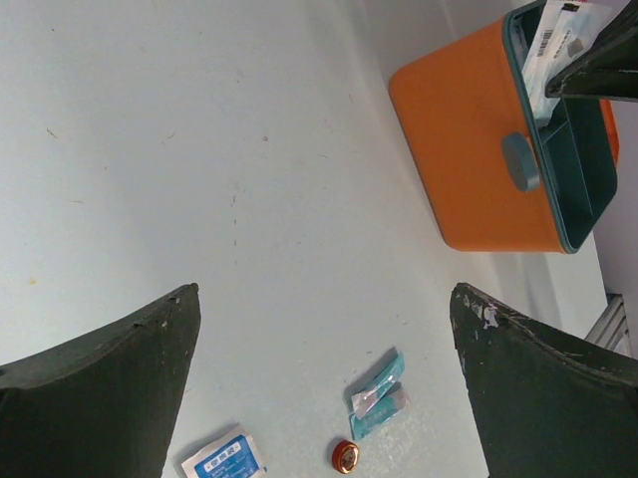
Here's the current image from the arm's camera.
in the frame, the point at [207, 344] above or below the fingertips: Below.
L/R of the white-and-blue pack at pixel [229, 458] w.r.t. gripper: Left.
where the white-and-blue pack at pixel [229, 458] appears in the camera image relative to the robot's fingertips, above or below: Below.
